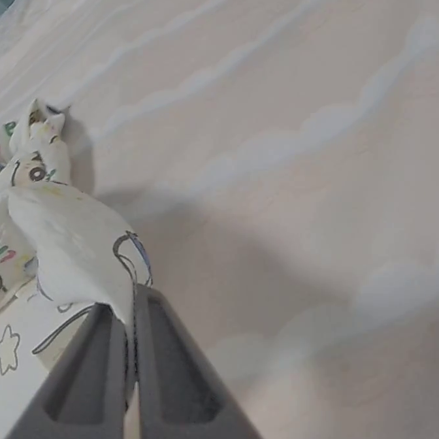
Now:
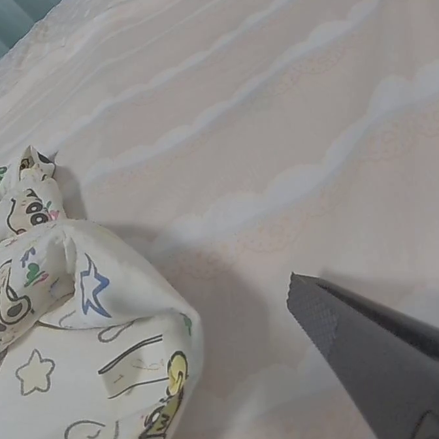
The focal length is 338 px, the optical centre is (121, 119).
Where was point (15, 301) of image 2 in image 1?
moved
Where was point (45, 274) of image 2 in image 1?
moved
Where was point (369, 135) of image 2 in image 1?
[405, 72]
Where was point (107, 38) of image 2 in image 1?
out of view
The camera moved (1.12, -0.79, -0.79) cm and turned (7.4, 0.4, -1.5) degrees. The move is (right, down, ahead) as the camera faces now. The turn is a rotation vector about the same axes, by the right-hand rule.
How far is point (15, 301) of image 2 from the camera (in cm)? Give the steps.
Match in image 1: it moved, so can't triangulate
Depth by eye ≈ 14.2 cm
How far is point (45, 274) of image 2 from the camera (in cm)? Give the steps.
Match in image 1: it moved, so can't triangulate
Depth by eye ≈ 14.0 cm
